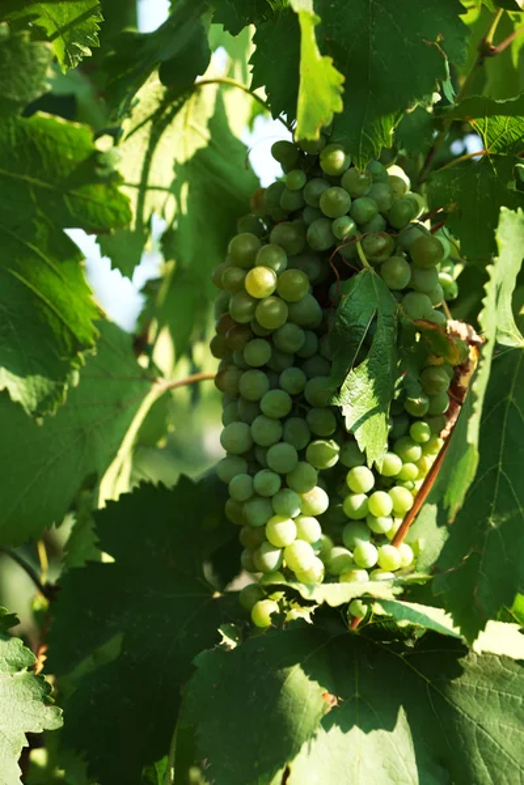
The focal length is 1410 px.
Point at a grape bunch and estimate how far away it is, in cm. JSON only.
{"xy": [294, 387], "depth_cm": 61.4}
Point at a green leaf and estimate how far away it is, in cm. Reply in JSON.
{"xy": [374, 368], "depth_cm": 58.2}
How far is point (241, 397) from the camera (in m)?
0.632
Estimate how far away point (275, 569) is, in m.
0.605
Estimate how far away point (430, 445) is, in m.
0.619
